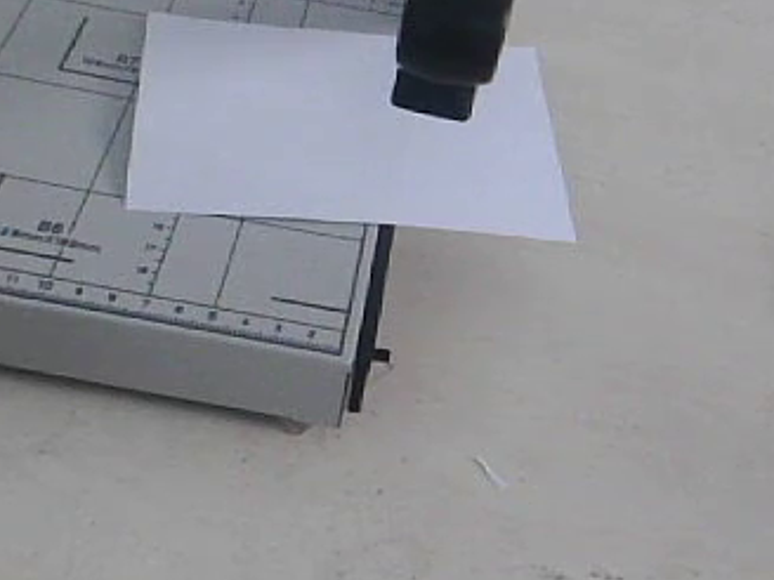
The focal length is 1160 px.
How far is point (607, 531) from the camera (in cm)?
36.0
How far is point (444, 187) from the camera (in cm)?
39.8
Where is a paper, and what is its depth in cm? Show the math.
Pixel: (260, 119)
Edges: (136, 111), (553, 141)
Size in the image = sqrt((553 - 136)**2 + (141 - 111)**2) = 418 px
True size ~ 14.9 cm
Depth = focal length * true size / size in the image = 1160 * 14.9 / 418 = 41.3 cm
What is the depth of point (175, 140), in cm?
39.7
